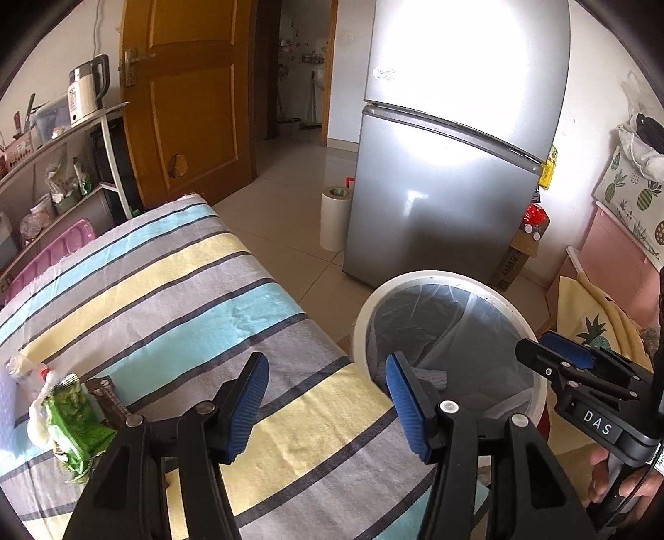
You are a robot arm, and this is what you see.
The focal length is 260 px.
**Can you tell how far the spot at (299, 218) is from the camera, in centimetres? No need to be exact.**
about 126 centimetres

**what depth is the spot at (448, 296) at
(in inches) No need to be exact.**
about 13 inches

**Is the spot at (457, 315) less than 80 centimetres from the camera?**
yes

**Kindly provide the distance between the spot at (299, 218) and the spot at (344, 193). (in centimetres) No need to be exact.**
about 35 centimetres

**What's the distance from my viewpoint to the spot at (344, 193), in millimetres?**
about 978 millimetres

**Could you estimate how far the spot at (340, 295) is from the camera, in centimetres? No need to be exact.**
about 91 centimetres

